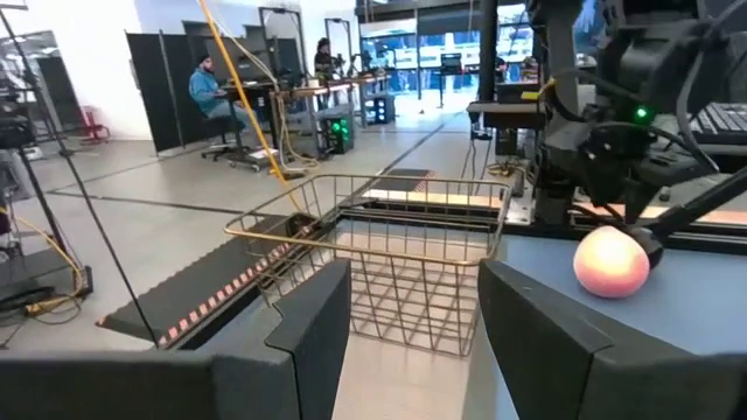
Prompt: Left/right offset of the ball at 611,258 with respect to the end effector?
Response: right 251 mm

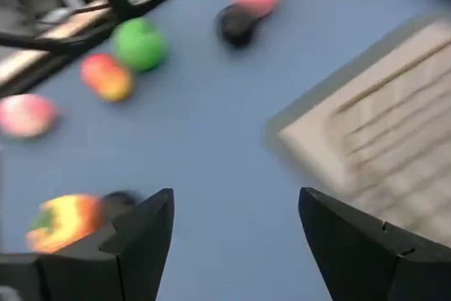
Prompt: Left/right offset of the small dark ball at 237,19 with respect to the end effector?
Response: right 30 mm

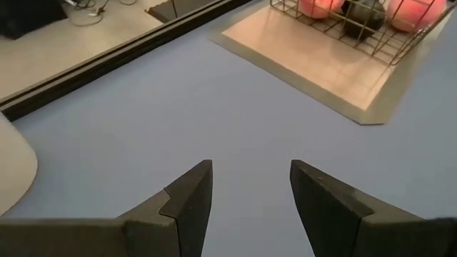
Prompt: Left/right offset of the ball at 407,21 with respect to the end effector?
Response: right 273 mm

